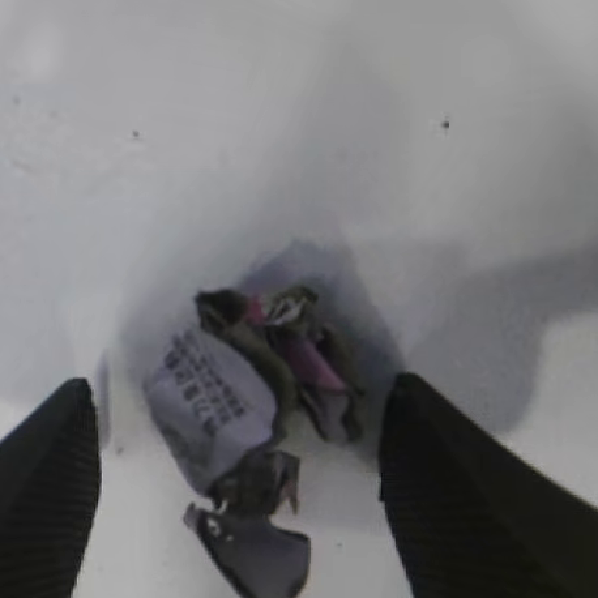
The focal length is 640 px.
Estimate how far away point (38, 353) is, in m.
0.124
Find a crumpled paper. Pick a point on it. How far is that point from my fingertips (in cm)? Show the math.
Where the fingertips would meet: at (236, 393), depth ≈ 12.1 cm
Crumpled paper: at (242, 404), depth ≈ 9.8 cm
Forward = object depth − fingertip depth = 9.8 − 12.1 = -2.3 cm
Right of the fingertips ≈ 0.1 cm
Down from the fingertips ≈ -0.3 cm
Straight-line distance = √(forward² + right² + down²) = √((-2.3)² + 0.1² + (-0.3)²) = 2.3 cm
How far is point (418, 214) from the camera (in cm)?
11.3
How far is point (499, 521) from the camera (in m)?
0.073
